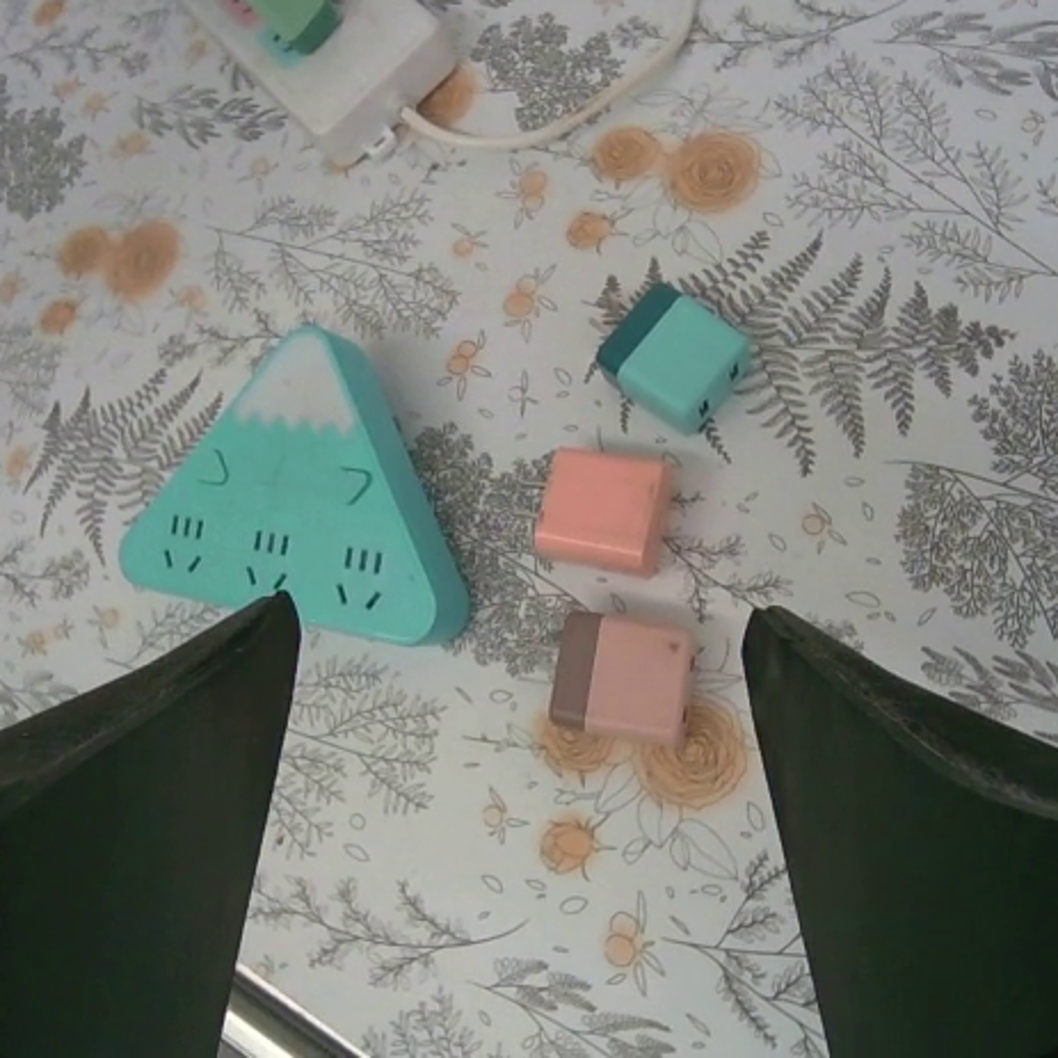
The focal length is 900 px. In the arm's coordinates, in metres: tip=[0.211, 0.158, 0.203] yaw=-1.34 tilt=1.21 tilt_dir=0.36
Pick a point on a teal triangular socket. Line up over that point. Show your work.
Teal triangular socket: pixel (300, 499)
Where the gripper would land: (676, 713)
Gap right in the picture ≈ -0.141 m
Gap up in the picture ≈ 0.083 m
Picture right, in the arm's axes = (cos(yaw), sin(yaw)) = (cos(-1.34), sin(-1.34)) = (0.229, -0.973)
Picture up, in the arm's axes = (-sin(yaw), cos(yaw)) = (0.973, 0.229)
Move = gap right * picture right + gap up * picture up = -0.141 * (0.229, -0.973) + 0.083 * (0.973, 0.229) = (0.048, 0.156) m
Goal = tip + move = (0.211, 0.158) + (0.048, 0.156) = (0.259, 0.314) m
Distance to move = sqrt(0.048^2 + 0.156^2) = 0.163 m
Lined up to begin with (within 0.02 m)? 0.163 >= 0.02, so no
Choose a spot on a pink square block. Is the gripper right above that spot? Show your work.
Pink square block: pixel (604, 508)
Where the gripper would land: (676, 713)
Gap right in the picture ≈ -0.023 m
Gap up in the picture ≈ 0.073 m
Picture right, in the arm's axes = (cos(yaw), sin(yaw)) = (cos(-1.34), sin(-1.34)) = (0.229, -0.973)
Picture up, in the arm's axes = (-sin(yaw), cos(yaw)) = (0.973, 0.229)
Move = gap right * picture right + gap up * picture up = -0.023 * (0.229, -0.973) + 0.073 * (0.973, 0.229) = (0.066, 0.039) m
Goal = tip + move = (0.211, 0.158) + (0.066, 0.039) = (0.277, 0.197) m
Distance to move = sqrt(0.066^2 + 0.039^2) = 0.077 m
Lined up (within 0.02 m)? 0.077 >= 0.02, so no
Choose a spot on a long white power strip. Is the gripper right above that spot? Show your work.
Long white power strip: pixel (385, 53)
Where the gripper would land: (676, 713)
Gap right in the picture ≈ -0.121 m
Gap up in the picture ≈ 0.303 m
Picture right, in the arm's axes = (cos(yaw), sin(yaw)) = (cos(-1.34), sin(-1.34)) = (0.229, -0.973)
Picture up, in the arm's axes = (-sin(yaw), cos(yaw)) = (0.973, 0.229)
Move = gap right * picture right + gap up * picture up = -0.121 * (0.229, -0.973) + 0.303 * (0.973, 0.229) = (0.267, 0.187) m
Goal = tip + move = (0.211, 0.158) + (0.267, 0.187) = (0.478, 0.345) m
Distance to move = sqrt(0.267^2 + 0.187^2) = 0.326 m
Lined up (within 0.02 m)? 0.326 >= 0.02, so no
